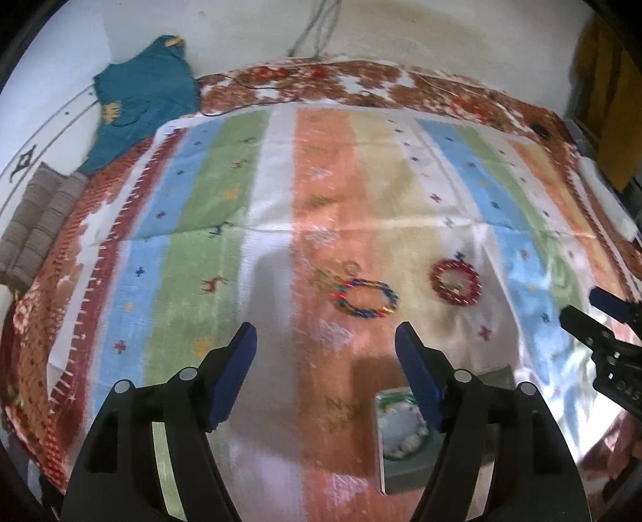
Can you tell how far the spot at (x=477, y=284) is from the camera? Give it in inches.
11.3 in or so.
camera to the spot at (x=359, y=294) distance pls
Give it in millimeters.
285 mm from the camera.
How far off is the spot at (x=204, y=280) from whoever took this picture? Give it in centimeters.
Around 28.3 cm.
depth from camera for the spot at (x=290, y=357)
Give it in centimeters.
I'd estimate 23.8 cm.
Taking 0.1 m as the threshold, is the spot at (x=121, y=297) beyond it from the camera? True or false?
True
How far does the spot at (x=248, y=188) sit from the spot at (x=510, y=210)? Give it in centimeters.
About 48.8 cm apart.
